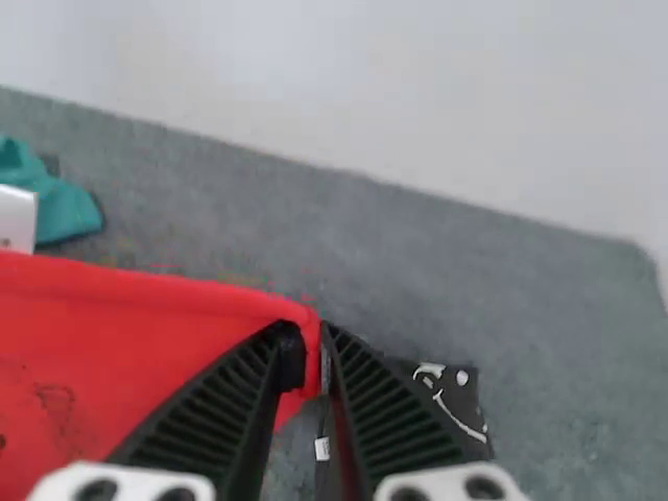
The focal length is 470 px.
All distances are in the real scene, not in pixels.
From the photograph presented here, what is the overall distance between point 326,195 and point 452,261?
15.6cm

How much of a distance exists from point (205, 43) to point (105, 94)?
0.431ft

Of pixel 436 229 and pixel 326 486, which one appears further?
pixel 436 229

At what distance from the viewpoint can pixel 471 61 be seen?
44.7cm

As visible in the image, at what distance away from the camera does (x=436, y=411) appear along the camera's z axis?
9.4 cm

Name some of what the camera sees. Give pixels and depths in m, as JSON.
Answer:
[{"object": "teal cloth", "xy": [52, 199], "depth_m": 0.396}, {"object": "black scrap", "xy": [449, 391], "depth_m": 0.401}]

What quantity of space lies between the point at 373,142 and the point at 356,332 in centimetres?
22.1

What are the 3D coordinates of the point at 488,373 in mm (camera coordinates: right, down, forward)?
(138, 117, 452)

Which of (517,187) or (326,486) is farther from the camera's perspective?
(517,187)

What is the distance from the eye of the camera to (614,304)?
544 mm

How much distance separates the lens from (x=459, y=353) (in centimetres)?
45.5

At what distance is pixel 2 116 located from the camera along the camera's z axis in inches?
18.23

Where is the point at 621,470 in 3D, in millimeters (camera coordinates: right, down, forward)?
(255, 202, 434)

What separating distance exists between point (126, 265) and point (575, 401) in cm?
43.9

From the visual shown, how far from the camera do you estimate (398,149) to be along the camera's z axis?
53.7 centimetres

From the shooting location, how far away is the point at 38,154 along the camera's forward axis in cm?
45.0

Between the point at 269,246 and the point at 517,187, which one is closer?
the point at 269,246

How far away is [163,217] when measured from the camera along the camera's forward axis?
448 mm
